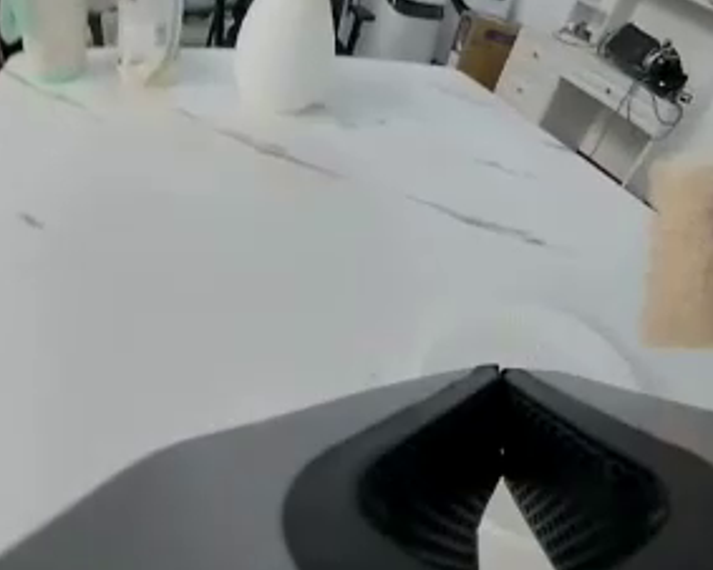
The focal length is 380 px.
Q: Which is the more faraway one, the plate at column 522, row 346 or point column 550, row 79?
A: point column 550, row 79
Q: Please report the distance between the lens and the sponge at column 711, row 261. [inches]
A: about 4.3 inches
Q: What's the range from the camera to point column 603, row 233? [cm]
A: about 34.3 centimetres
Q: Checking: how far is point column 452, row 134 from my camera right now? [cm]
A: about 43.4 centimetres
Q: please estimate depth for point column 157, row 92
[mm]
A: about 372 millimetres
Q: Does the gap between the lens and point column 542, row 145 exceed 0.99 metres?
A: no
